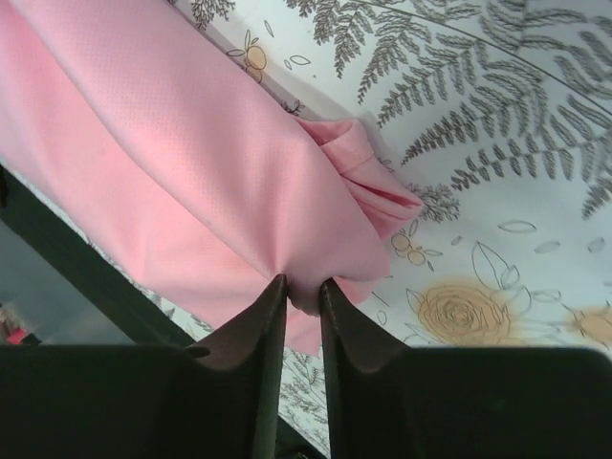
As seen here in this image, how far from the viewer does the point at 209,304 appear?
0.703ft

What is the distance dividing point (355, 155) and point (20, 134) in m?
0.18

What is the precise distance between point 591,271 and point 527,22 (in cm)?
9.2

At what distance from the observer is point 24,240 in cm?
45.4

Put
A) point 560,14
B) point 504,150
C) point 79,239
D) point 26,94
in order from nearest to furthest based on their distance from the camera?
point 560,14, point 504,150, point 26,94, point 79,239

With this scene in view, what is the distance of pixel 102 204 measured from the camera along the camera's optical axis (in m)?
0.21

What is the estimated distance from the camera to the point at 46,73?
18.9cm

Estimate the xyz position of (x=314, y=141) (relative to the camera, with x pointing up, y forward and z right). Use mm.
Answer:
(38, 152, 3)

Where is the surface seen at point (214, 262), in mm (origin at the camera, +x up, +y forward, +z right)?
(-14, 188, -46)

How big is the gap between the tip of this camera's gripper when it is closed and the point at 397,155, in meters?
0.07

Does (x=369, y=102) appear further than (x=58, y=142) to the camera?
No

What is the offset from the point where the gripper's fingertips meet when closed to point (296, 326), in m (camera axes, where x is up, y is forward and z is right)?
(-0.032, 0.057, -0.004)

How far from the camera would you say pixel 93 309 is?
1.499ft

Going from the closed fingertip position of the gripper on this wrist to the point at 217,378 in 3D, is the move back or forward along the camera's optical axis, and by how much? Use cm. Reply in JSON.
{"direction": "back", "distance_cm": 10.4}

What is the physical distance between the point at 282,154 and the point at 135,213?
0.10 m

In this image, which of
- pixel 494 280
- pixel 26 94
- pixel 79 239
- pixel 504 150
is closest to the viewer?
pixel 504 150

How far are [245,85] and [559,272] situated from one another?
14.7cm

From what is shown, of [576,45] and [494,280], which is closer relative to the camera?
[576,45]

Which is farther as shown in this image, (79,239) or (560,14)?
(79,239)

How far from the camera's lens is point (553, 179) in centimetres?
13.0

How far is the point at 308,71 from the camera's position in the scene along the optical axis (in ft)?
0.51

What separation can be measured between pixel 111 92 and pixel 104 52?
0.052 ft

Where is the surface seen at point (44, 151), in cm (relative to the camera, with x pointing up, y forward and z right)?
(4.4, 20.1, -14.1)

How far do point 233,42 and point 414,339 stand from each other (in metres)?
0.17

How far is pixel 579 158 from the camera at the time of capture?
0.12 meters

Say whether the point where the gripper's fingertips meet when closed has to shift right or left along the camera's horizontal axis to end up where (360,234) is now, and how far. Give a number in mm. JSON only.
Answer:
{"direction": "right", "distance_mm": 23}

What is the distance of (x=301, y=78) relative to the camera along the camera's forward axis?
0.517ft
